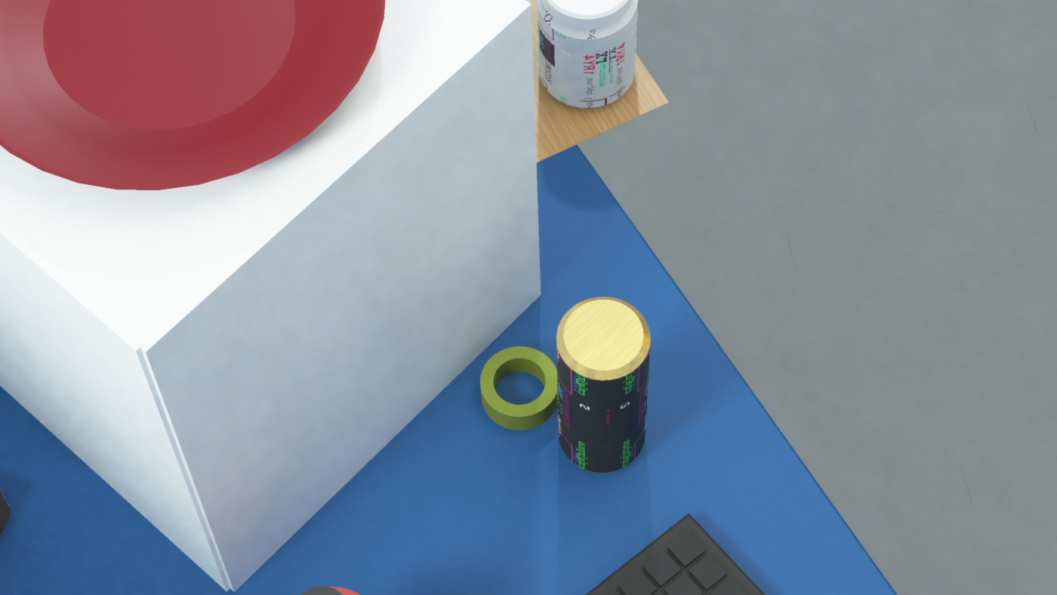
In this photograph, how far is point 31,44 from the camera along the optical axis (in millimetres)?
1146

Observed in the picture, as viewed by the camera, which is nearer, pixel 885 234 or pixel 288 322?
pixel 288 322

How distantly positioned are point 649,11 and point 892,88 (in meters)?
0.277

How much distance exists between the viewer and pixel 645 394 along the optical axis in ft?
4.292

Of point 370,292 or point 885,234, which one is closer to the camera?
point 370,292

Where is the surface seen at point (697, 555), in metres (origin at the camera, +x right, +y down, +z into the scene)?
(0.100, 0.152, 1.326)

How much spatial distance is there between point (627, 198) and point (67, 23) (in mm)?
1240

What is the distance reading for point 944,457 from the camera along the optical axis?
2.198 metres

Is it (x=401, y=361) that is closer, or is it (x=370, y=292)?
(x=370, y=292)

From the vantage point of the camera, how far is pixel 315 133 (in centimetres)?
112.4

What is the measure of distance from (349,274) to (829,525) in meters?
0.352

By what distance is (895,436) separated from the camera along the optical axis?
87.01 inches

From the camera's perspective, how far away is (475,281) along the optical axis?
1.332 meters

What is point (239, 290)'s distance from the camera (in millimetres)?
1103

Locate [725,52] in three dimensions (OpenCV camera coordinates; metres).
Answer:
(0.213, -0.264, 2.433)

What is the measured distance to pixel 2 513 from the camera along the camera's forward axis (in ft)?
4.429

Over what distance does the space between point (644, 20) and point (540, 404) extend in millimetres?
1148

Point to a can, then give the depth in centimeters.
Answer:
(602, 383), 126.0 centimeters
